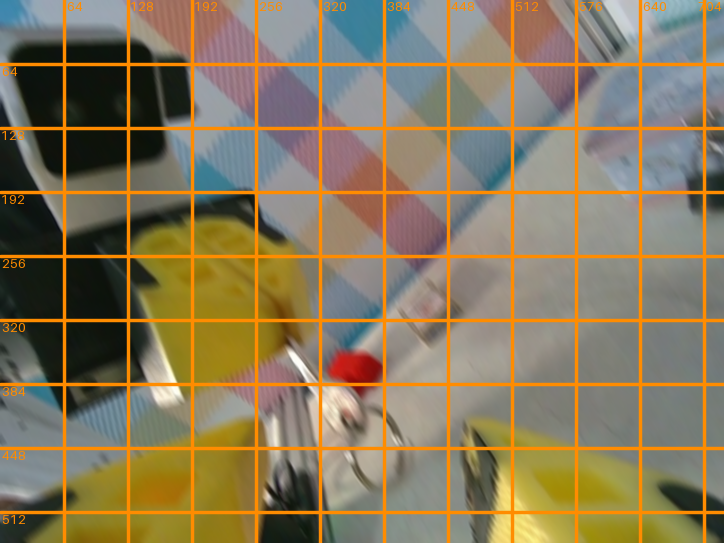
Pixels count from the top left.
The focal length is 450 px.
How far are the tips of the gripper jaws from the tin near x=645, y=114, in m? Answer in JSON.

{"answer_m": 0.389}

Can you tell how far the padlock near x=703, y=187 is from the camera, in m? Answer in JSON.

{"answer_m": 0.333}

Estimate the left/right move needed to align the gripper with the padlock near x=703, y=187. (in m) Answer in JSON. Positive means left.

{"left_m": -0.260}

